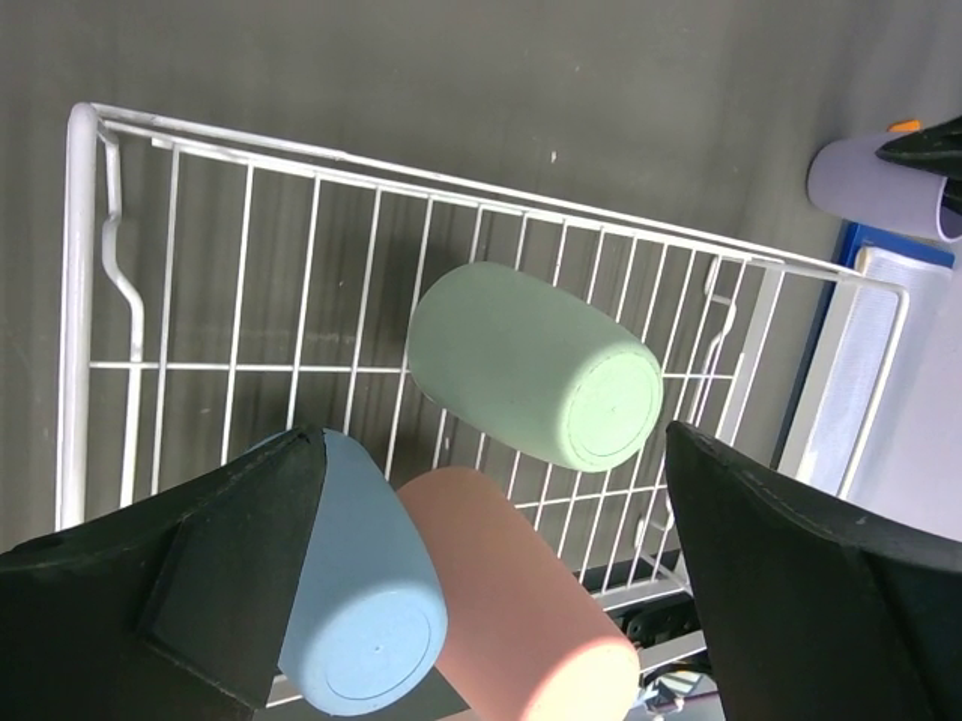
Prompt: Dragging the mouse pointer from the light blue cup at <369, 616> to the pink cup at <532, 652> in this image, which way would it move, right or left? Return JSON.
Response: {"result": "right"}

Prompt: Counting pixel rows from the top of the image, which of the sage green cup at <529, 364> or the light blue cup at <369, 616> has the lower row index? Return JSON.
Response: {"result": "the sage green cup"}

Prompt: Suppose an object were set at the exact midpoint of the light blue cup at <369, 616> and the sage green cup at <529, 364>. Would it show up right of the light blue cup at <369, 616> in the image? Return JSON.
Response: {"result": "yes"}

